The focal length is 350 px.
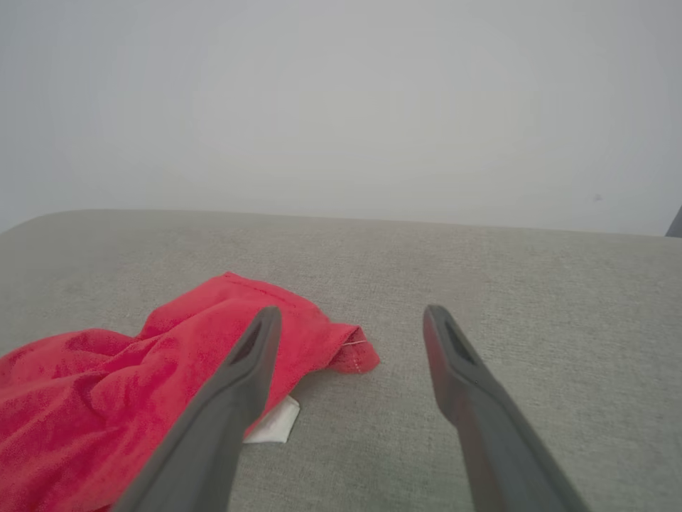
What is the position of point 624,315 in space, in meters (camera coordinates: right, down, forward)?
(0.207, 0.043, 0.249)

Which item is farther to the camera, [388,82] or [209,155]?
[209,155]

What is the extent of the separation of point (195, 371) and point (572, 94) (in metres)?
0.469

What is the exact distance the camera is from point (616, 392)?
0.205m

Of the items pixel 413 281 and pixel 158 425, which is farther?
pixel 413 281

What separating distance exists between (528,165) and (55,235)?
64.8 centimetres

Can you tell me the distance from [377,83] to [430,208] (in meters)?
0.193

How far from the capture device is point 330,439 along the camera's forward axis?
0.208 metres

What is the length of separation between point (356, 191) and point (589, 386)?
40.2 cm

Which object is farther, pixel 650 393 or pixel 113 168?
pixel 113 168

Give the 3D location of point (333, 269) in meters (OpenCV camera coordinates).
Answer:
(-0.007, 0.012, 0.326)

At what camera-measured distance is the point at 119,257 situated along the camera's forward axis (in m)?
0.403

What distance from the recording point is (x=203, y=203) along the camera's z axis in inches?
25.44

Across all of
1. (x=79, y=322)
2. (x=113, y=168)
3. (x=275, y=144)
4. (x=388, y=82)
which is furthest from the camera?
(x=113, y=168)

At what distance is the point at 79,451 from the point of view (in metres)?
0.172

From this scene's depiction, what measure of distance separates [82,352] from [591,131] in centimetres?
54.8

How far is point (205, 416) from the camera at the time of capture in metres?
0.071

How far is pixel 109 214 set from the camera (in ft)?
1.648

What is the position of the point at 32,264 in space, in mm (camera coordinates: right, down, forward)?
(-382, 10, 426)

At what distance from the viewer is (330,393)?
22.8cm

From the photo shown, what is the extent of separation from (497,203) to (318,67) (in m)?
0.306

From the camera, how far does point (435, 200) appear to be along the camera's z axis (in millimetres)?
520

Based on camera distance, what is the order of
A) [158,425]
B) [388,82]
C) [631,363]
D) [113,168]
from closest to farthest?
[158,425]
[631,363]
[388,82]
[113,168]
